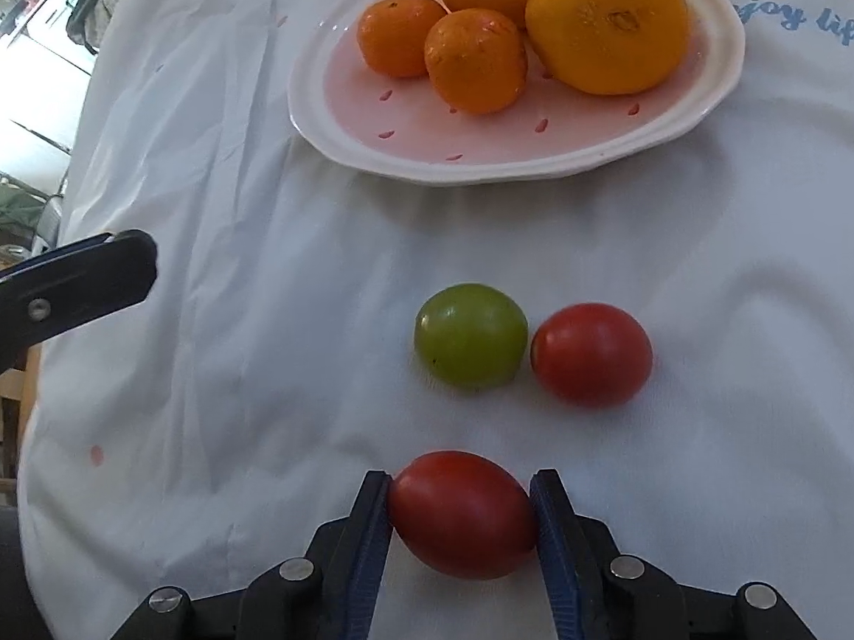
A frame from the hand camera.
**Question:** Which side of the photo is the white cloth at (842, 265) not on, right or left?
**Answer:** left

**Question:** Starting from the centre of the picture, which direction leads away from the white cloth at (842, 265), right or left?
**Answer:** left

